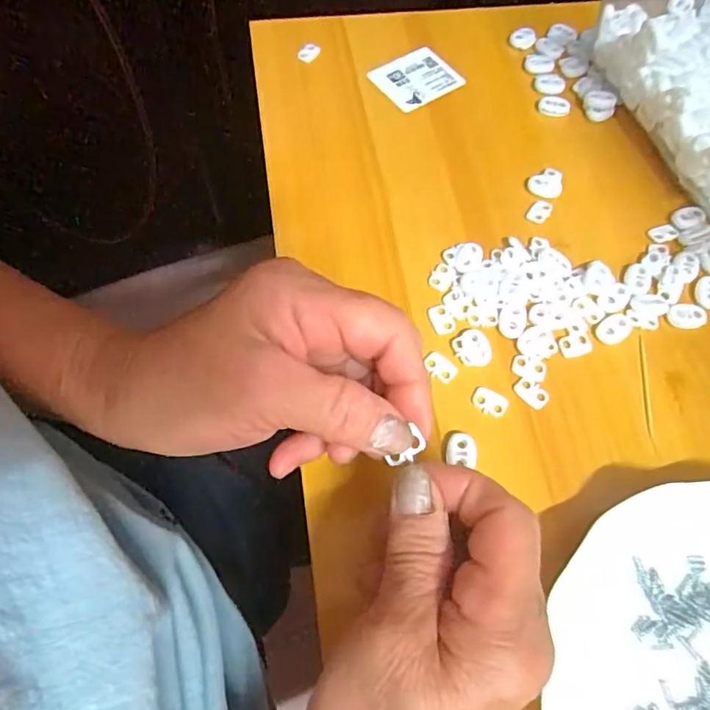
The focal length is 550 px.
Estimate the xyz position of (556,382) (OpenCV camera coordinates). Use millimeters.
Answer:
(113, 15, 310)

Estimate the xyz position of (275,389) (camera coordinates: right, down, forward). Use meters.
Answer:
(-0.027, 0.012, 0.187)

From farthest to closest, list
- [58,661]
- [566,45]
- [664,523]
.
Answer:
[566,45] → [664,523] → [58,661]

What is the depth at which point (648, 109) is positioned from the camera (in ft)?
1.226

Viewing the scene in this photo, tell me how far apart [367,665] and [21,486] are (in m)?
0.127

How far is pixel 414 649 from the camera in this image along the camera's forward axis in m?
0.167

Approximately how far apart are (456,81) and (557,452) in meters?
0.288

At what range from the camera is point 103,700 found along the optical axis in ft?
0.558

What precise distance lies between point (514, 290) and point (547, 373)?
0.171ft

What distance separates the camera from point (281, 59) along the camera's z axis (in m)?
0.425

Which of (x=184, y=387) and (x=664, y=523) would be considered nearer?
(x=184, y=387)

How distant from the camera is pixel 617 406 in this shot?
0.308 m

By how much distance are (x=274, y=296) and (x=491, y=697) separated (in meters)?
0.140

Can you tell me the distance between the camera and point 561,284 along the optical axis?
1.100 feet

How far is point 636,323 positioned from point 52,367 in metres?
0.305

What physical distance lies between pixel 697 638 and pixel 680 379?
135mm

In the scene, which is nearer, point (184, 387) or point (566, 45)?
point (184, 387)

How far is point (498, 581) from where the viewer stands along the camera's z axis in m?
0.177

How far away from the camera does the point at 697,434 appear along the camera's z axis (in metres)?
0.304

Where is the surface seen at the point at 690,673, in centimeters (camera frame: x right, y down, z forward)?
(15.0, 14.2, 24.8)

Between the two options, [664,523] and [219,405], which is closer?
[219,405]

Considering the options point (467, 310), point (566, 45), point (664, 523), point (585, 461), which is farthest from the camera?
point (566, 45)

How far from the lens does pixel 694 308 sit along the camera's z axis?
33.0 cm
